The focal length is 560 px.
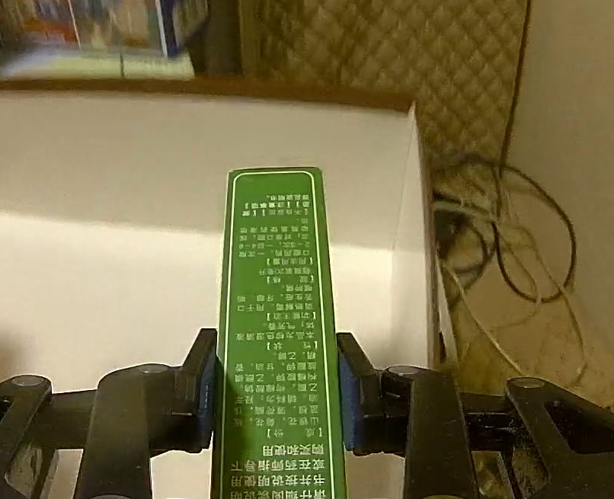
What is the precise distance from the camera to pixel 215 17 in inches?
23.11

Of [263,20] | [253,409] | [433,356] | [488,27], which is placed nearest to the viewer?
[253,409]

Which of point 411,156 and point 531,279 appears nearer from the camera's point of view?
point 411,156

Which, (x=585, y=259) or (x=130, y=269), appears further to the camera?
(x=585, y=259)

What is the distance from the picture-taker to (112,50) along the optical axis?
0.51m

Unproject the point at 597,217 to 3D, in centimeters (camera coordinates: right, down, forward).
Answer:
(39.0, -3.7, 69.5)

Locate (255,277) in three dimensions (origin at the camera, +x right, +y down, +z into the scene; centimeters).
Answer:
(-1.2, 0.7, 13.9)

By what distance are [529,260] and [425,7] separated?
1.242ft

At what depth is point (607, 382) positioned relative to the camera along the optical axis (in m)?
0.65

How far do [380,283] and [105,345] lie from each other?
166mm

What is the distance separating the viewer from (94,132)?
0.31 meters

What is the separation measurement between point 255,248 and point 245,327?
23 millimetres

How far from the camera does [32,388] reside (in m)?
0.09

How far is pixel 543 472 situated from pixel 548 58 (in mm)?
763

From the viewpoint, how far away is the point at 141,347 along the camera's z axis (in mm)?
312

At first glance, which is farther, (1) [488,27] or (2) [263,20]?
(1) [488,27]

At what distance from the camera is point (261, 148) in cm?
30.8

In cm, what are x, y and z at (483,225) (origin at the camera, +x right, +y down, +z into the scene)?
(25.8, -3.2, 81.0)

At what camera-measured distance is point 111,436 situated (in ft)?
0.24

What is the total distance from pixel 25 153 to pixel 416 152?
0.785ft

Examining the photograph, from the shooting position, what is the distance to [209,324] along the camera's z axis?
0.32 meters

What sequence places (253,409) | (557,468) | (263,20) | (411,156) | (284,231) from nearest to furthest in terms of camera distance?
(557,468), (253,409), (284,231), (411,156), (263,20)

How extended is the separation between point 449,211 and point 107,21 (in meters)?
0.54
